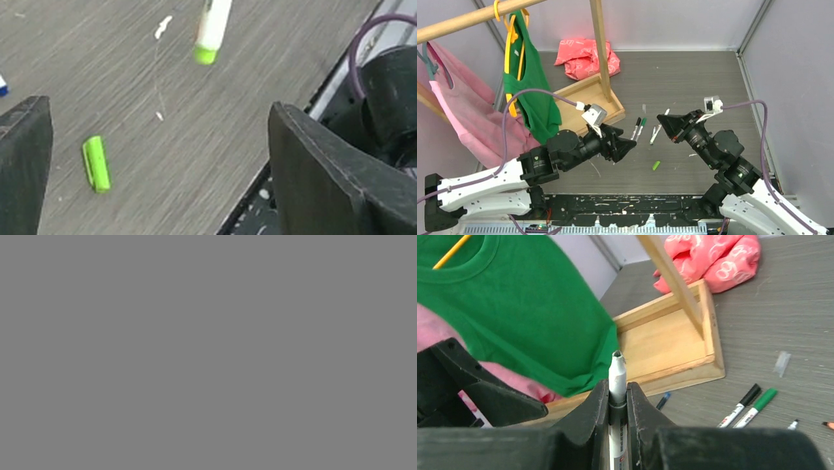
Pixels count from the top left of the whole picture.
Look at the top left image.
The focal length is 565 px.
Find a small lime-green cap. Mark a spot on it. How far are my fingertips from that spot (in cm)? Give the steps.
Where the fingertips would meet: at (157, 110), depth ~ 14.9 cm
Small lime-green cap: at (96, 162), depth ~ 42.5 cm
Ahead = object depth - fingertip depth = 42.5 - 14.9 = 27.6 cm
Right of the fingertips ~ -5.0 cm
Down from the fingertips ~ 7.0 cm
Distance = sqrt(ahead**2 + right**2 + down**2) = sqrt(27.6**2 + (-5.0)**2 + 7.0**2) = 28.9 cm
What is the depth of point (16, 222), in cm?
11.5
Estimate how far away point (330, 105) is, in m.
0.552
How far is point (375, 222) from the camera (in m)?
0.076
